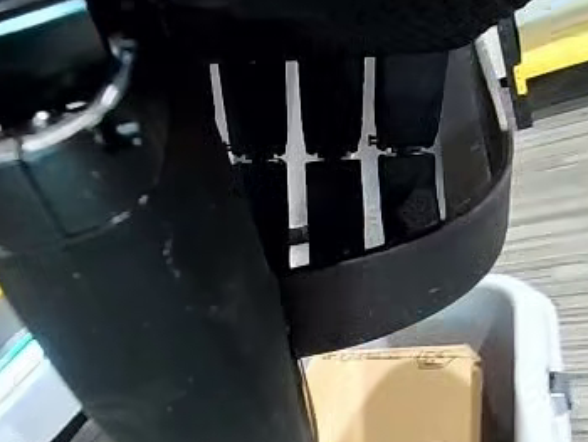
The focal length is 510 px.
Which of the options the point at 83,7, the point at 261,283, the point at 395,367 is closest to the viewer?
the point at 83,7

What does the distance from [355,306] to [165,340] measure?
0.031 metres

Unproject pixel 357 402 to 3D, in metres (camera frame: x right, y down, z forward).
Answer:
(0.049, 0.140, 0.385)

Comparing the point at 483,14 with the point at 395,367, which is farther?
the point at 395,367

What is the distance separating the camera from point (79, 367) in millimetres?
63

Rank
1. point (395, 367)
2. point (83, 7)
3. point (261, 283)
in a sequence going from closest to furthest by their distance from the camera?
1. point (83, 7)
2. point (261, 283)
3. point (395, 367)

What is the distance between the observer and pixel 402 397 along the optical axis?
1.220 feet

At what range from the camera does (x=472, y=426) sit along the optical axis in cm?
33.3

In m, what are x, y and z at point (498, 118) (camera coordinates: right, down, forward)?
(0.036, -0.018, 0.092)

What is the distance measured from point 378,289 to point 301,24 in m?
0.042

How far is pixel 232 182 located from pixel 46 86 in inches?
0.93

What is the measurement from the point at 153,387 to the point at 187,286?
16 millimetres

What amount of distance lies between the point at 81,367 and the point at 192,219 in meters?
0.025

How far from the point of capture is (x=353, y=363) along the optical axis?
0.418 metres

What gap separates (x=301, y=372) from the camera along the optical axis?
0.086 metres

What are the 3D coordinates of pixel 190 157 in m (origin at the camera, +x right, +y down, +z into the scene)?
(-0.012, -0.007, 0.058)

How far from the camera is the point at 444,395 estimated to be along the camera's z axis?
35.9 cm

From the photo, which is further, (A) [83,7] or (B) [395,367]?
(B) [395,367]

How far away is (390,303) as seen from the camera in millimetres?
82

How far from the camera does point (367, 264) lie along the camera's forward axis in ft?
0.255

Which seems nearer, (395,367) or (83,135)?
(83,135)

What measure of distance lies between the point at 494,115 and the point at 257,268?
53 millimetres

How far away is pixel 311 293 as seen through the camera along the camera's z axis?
78mm
